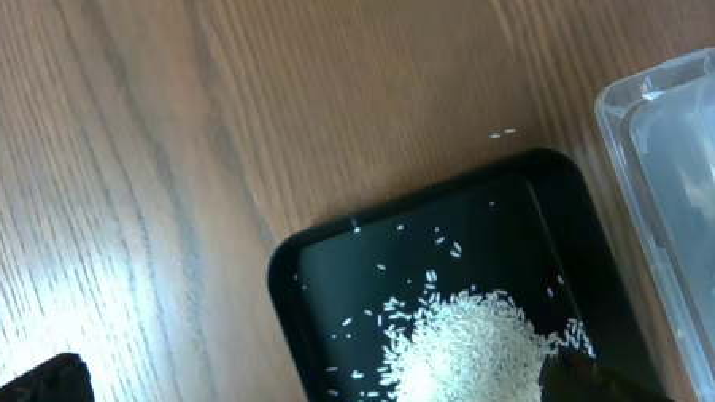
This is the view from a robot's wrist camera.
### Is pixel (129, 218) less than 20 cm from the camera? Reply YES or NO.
NO

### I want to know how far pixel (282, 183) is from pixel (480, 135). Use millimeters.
about 130 mm

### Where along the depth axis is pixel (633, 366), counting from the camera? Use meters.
about 0.314 m

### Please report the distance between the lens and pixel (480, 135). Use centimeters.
about 33.6 cm

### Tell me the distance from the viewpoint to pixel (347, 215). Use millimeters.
about 319 mm

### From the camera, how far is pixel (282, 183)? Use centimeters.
about 31.5 cm

